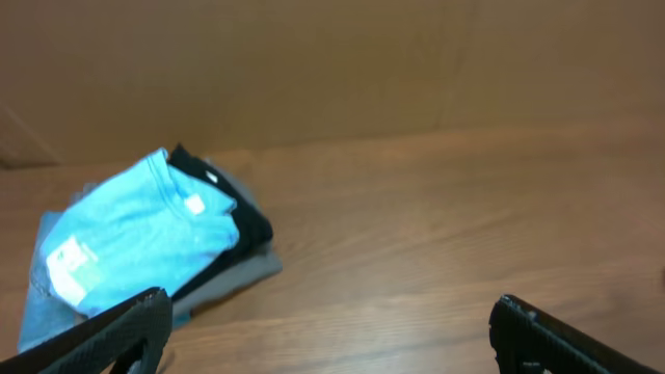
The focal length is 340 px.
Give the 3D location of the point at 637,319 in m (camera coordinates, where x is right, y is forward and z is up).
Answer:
(0.473, 0.521, -0.205)

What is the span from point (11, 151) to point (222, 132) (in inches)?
15.58

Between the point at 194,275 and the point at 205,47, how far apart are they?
1.187 feet

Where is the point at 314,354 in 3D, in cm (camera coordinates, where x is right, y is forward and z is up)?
(-2.8, 47.4, -23.5)

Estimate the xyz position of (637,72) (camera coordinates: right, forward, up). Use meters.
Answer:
(0.694, 0.764, 0.265)

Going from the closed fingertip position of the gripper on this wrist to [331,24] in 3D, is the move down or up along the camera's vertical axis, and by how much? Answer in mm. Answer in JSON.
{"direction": "up", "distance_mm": 304}

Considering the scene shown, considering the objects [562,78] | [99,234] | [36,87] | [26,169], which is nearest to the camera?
[99,234]

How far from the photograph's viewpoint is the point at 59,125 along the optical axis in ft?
2.009

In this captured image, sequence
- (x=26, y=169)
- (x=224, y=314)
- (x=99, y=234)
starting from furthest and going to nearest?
(x=26, y=169) → (x=224, y=314) → (x=99, y=234)

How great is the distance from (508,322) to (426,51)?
0.627m

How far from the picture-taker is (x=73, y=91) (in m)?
0.567

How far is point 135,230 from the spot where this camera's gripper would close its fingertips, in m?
0.440

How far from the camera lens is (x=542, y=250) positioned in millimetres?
594

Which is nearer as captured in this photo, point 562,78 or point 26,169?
point 26,169

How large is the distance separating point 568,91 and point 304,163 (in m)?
0.633

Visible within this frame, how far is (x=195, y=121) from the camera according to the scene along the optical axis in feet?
2.149

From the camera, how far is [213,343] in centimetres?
47.9

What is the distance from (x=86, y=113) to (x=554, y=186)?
0.916 meters

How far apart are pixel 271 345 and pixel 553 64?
768 mm

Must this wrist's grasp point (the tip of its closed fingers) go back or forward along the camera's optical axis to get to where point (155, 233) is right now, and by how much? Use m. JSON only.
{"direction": "forward", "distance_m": 0.357}

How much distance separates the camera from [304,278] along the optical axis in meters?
0.546

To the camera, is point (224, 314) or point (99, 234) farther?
point (224, 314)

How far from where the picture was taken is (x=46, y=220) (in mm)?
583

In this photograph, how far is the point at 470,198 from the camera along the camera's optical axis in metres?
0.663

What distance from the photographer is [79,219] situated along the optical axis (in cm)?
43.8

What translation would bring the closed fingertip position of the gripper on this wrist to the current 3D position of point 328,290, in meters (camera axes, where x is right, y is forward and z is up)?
(-0.007, 0.439, -0.129)

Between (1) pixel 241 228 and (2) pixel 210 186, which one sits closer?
(1) pixel 241 228
